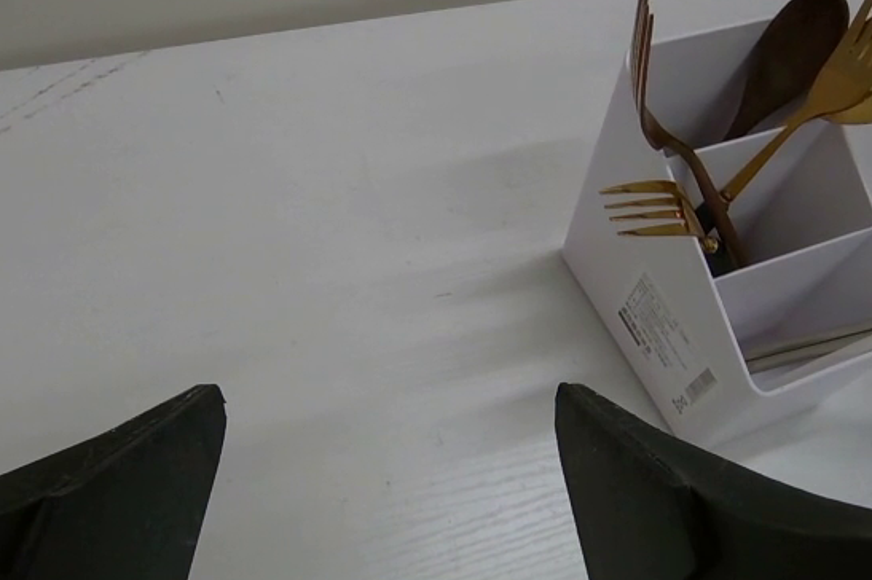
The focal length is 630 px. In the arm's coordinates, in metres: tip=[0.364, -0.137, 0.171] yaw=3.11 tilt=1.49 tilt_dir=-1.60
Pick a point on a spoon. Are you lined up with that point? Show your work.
Spoon: pixel (791, 42)
Going straight down, the gripper lands at: (386, 566)
Error right in the picture ~ 0.180 m
Error up in the picture ~ 0.193 m
Picture right, in the arm's axes = (cos(yaw), sin(yaw)) = (cos(3.11), sin(3.11)) = (-1.000, 0.032)
Picture up, in the arm's axes = (-sin(yaw), cos(yaw)) = (-0.032, -1.000)
Move = error right * picture right + error up * picture up = 0.180 * (-1.000, 0.032) + 0.193 * (-0.032, -1.000) = (-0.186, -0.187) m
Goal = tip + move = (0.364, -0.137) + (-0.186, -0.187) = (0.178, -0.324) m
Distance to move = sqrt((-0.186)**2 + (-0.187)**2) = 0.264 m
Lined up (within 0.02 m)? 0.264 >= 0.02, so no
